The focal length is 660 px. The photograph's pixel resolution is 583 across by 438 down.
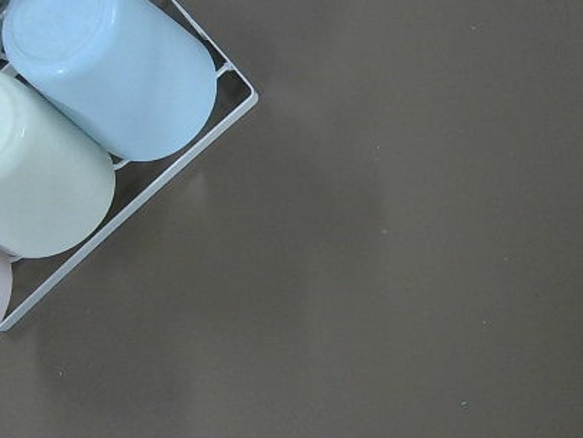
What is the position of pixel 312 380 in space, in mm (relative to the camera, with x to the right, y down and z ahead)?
(13, 97, 403)

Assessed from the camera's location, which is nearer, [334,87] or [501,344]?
[501,344]

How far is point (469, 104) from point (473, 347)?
146 mm

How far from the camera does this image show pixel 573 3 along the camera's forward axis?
397 mm

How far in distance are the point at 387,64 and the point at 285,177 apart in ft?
0.312

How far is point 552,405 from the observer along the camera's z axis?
14.96 inches

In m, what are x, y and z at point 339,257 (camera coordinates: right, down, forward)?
(0.030, 0.024, 0.407)

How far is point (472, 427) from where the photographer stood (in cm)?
38.6

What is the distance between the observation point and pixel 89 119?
0.304 meters

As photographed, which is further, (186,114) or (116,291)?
(116,291)

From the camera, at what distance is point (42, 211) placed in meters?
0.309

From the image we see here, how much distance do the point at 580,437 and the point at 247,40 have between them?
1.025ft

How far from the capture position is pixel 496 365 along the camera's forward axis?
15.23 inches

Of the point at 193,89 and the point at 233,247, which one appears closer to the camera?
the point at 193,89

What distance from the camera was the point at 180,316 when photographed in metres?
0.419

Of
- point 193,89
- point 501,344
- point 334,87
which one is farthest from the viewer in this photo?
point 334,87

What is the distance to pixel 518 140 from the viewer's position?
1.298ft

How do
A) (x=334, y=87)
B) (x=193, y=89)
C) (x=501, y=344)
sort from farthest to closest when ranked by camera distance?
(x=334, y=87) → (x=501, y=344) → (x=193, y=89)

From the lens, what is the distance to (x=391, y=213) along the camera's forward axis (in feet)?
1.325

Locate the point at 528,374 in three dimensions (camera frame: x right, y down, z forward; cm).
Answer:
(13.7, 9.0, 38.4)

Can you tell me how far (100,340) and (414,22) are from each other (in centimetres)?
28.2

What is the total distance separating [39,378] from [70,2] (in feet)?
0.837

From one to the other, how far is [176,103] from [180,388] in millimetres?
188
